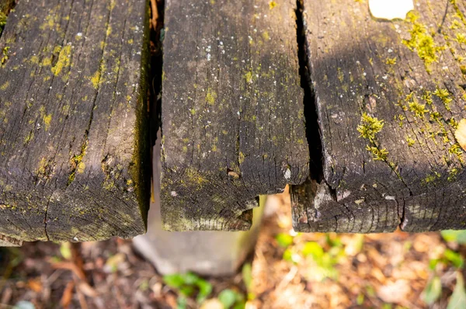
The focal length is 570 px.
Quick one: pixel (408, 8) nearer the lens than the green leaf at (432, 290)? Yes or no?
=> yes
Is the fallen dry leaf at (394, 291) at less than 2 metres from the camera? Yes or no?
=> yes
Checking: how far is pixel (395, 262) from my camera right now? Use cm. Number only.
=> 89.1
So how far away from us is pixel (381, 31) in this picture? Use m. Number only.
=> 0.521
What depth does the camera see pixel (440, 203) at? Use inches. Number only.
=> 19.6
